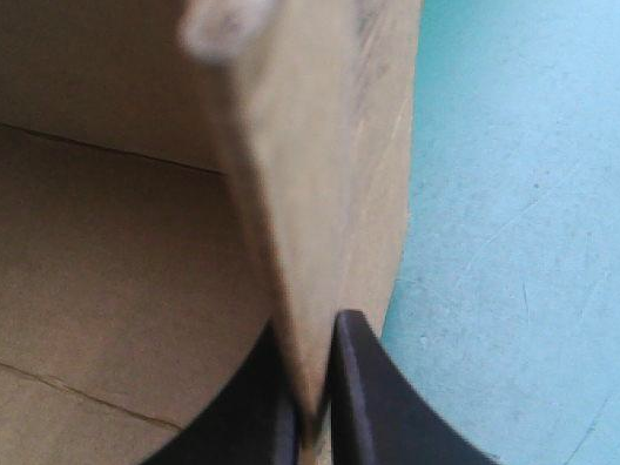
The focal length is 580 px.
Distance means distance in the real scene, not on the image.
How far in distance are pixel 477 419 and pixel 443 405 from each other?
0.045 ft

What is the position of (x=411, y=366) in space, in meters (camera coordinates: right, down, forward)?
(0.042, 0.055, 0.244)

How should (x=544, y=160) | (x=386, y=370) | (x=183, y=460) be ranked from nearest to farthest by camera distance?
(x=183, y=460)
(x=386, y=370)
(x=544, y=160)

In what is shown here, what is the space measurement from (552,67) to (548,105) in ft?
0.085

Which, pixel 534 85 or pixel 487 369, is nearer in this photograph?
pixel 487 369

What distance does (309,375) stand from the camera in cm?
10.0

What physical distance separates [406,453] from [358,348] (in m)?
0.030

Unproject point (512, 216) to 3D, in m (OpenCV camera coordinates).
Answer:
(0.095, -0.008, 0.272)

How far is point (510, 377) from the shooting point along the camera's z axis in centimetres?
24.0

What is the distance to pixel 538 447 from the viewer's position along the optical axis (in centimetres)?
22.7

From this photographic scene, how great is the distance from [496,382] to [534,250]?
63 millimetres

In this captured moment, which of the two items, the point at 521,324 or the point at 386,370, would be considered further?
the point at 521,324

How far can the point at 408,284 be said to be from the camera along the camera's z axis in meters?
0.261

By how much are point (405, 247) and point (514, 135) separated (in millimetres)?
84

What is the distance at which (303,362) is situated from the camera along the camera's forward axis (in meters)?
0.097

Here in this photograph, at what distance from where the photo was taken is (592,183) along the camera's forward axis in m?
0.275

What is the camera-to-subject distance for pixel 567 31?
31.9cm

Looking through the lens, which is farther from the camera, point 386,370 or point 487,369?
point 487,369

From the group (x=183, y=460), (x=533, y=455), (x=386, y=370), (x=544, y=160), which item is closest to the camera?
(x=183, y=460)

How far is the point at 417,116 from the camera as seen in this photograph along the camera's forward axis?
0.992 ft

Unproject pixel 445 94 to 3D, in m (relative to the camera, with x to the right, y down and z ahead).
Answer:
(0.072, -0.074, 0.307)

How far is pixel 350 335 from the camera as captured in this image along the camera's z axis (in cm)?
10.6

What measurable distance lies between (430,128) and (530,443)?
0.153m
